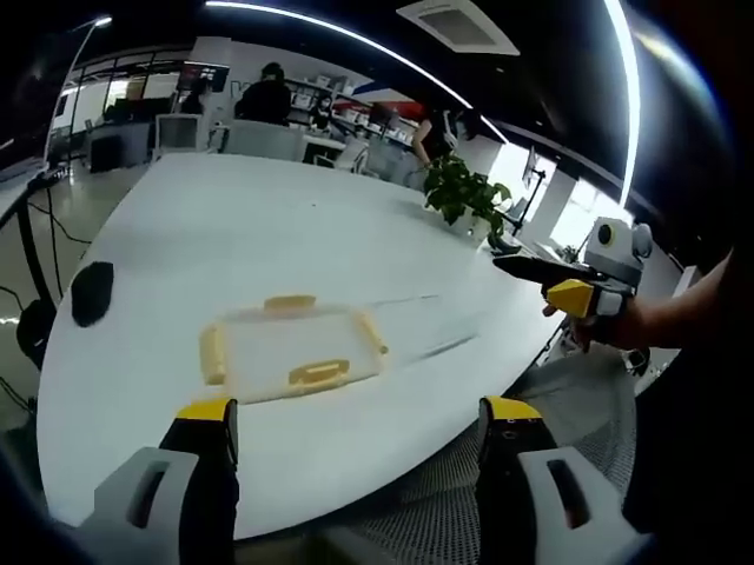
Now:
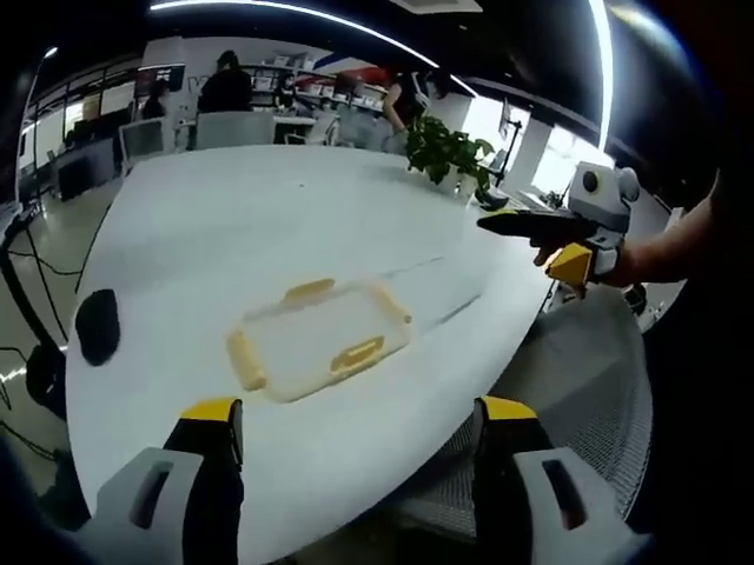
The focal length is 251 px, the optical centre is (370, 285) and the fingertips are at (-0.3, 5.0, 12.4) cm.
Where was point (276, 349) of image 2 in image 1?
[243, 352]
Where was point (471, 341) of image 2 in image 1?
[454, 381]
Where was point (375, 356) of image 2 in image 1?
[338, 378]
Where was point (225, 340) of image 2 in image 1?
[199, 333]
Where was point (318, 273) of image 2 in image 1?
[302, 289]
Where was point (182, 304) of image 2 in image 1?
[170, 292]
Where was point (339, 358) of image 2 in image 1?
[298, 372]
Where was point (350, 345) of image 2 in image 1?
[311, 362]
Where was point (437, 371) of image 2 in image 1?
[405, 405]
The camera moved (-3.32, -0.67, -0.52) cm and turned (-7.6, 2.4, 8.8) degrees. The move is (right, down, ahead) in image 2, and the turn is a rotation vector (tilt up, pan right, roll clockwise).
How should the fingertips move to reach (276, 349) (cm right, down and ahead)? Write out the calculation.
In image 1: (243, 352)
Lens distortion: too large to triangulate
Depth by eye ≈ 23.1 cm
Right of the camera ≈ -9.3 cm
Down from the camera ≈ 6.3 cm
From the fingertips = (right, down, depth) - fingertips = (-9.3, 6.3, 23.1) - (-0.3, 5.0, 12.4) = (-9.0, 1.3, 10.7) cm
Is that point where the fingertips would close? no
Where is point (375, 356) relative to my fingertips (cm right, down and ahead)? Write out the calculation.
In image 1: (338, 378)
Lens distortion: small
Corrected for the turn = (338, 378) rotated by (7.6, -2.4, -8.8) degrees = (340, 347)
Disparity in x = 340 - 375 = -35 px
Pixels from centre = 340 - 370 = -30 px
Depth = (focal length * move right - pixels from centre * move ahead) / disparity = (251 * (-3.32) - (-30) * (-0.52)) / (-35) = (-833.32 - 15.6) / (-35) = -848.92 / (-35) = 24.3 cm
Right of the camera = (x - centre x) * depth / focal length = (375 - 370) * 24.3 / 251 = 0.5 cm
Down from the camera = (y - centre y) * depth / focal length = (356 - 285) * 24.3 / 251 = 6.9 cm
From the fingertips = (right, down, depth) - fingertips = (0.5, 6.9, 24.3) - (-0.3, 5.0, 12.4) = (0.8, 1.9, 11.9) cm
Is that point where the fingertips would close? no
